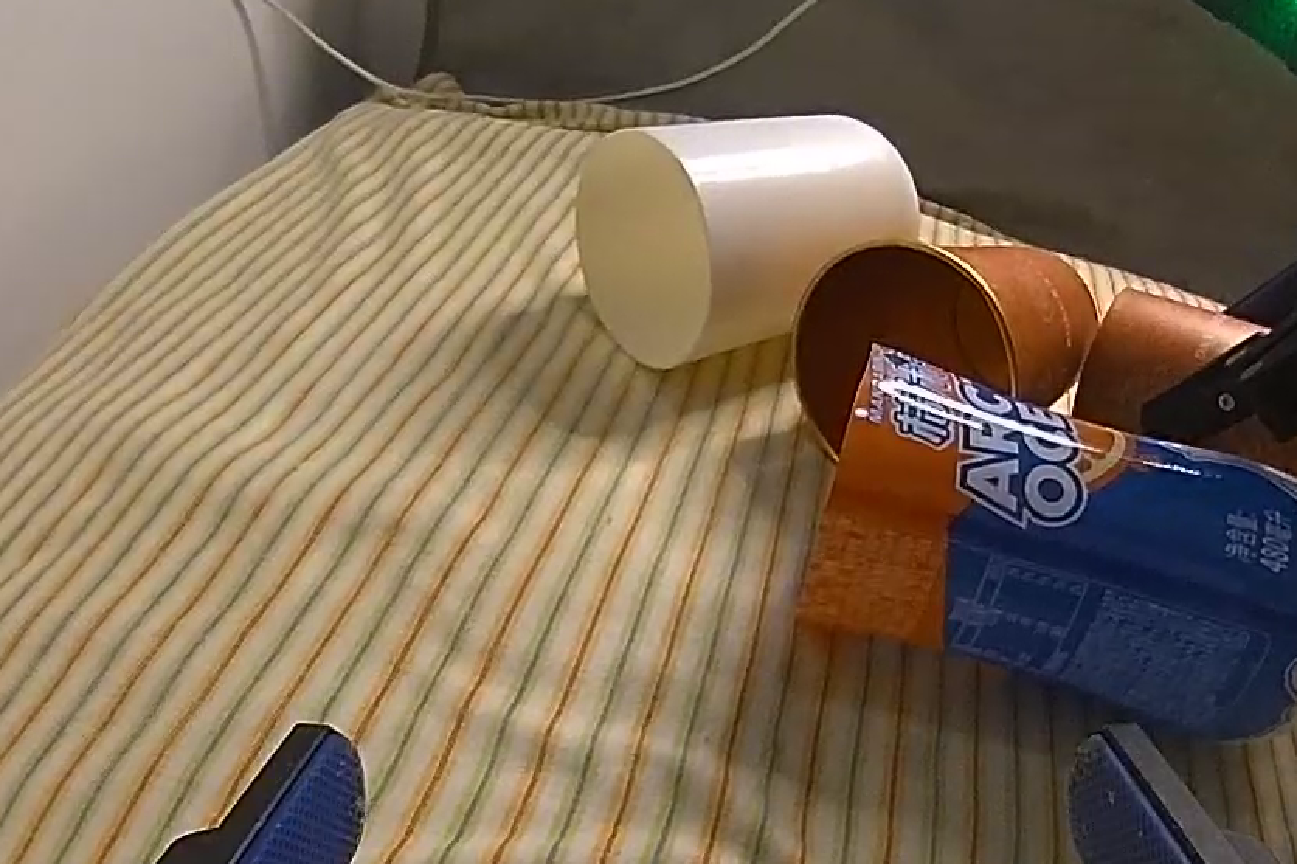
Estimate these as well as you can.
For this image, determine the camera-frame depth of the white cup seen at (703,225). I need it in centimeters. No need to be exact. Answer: about 25 cm
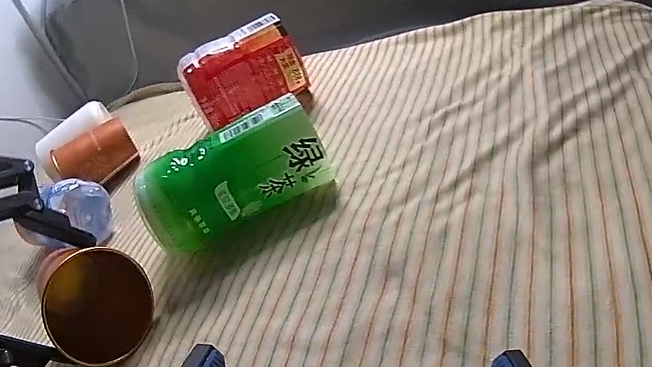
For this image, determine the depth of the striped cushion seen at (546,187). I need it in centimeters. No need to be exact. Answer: about 22 cm
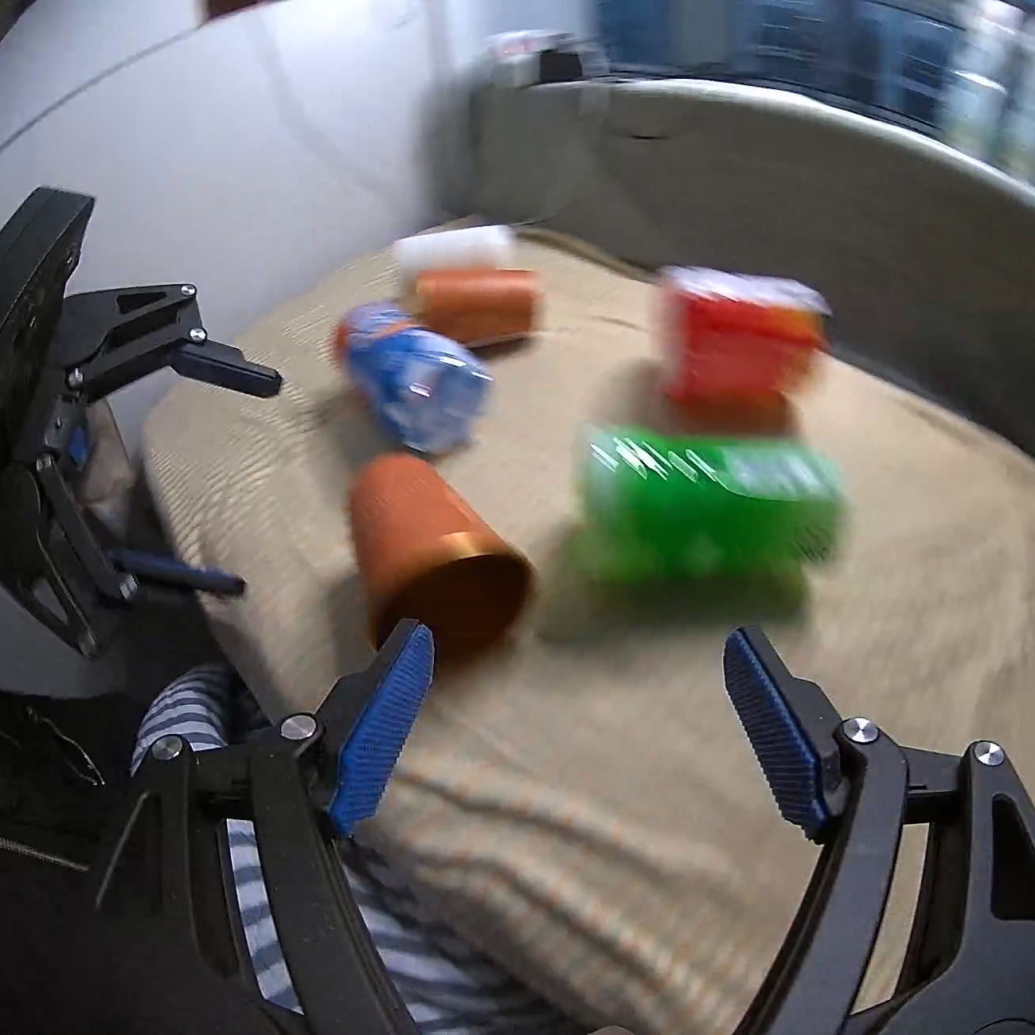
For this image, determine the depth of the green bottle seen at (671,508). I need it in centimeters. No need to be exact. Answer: about 19 cm
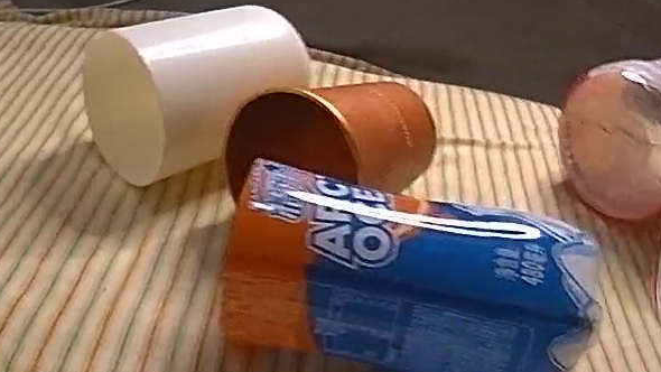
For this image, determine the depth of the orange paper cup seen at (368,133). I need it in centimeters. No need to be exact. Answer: about 26 cm
